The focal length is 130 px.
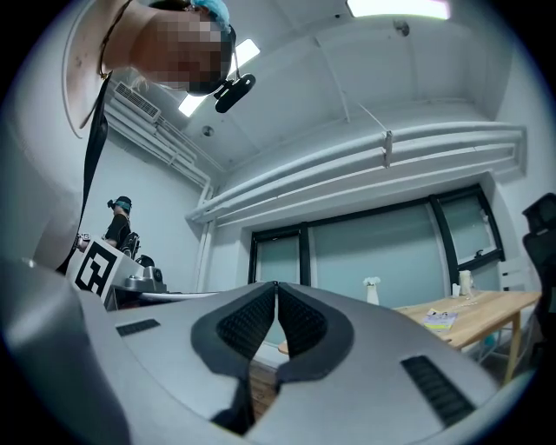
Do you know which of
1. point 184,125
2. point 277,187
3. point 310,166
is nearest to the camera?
point 310,166

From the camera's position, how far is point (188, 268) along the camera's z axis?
1874 mm

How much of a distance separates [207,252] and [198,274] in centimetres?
37.2

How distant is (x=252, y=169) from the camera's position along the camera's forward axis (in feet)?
7.240

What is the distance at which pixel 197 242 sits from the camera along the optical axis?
216.5 cm

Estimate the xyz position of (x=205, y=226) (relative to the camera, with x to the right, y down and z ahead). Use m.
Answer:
(-1.297, 0.131, 2.114)

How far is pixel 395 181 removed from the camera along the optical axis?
3.410ft

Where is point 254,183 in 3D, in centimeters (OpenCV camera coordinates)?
(-25.1, -36.1, 130.4)

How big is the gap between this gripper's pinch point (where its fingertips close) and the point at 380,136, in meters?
1.216

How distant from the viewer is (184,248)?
1.925 metres

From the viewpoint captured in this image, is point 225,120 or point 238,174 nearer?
point 225,120

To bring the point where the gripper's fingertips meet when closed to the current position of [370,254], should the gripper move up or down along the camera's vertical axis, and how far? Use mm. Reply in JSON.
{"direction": "down", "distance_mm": 328}

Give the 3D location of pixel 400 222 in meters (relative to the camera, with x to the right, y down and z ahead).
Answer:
(1.340, 0.035, 1.152)

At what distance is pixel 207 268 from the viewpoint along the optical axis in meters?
1.855

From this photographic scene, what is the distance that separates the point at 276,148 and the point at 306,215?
1353 millimetres

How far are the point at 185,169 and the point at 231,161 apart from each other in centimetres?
91.6

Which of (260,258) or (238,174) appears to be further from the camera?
(238,174)

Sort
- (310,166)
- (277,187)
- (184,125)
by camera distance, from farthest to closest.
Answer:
(184,125) > (277,187) > (310,166)

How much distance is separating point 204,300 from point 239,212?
1958 millimetres

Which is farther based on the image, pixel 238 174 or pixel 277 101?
pixel 238 174

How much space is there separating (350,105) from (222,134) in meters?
2.081

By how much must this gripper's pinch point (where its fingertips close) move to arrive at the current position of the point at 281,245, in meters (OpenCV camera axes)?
(0.029, 0.322, 1.715)

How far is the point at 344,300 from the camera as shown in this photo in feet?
0.239

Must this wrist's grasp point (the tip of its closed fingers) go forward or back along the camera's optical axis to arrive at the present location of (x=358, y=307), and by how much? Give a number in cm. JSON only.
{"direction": "back", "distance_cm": 4.4}

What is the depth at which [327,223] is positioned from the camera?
1595 millimetres

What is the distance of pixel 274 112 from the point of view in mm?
1635

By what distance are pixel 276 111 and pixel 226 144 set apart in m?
1.088
